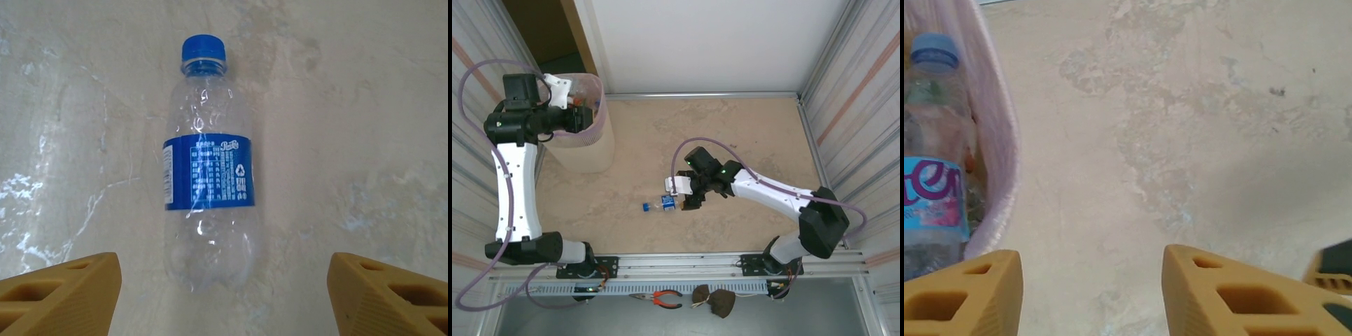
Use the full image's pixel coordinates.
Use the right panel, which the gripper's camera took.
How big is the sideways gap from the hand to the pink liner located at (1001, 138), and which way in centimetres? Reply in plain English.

4.5 cm left, approximately.

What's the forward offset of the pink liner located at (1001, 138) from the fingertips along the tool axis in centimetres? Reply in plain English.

The pink liner located at (1001, 138) is 10.5 cm ahead.

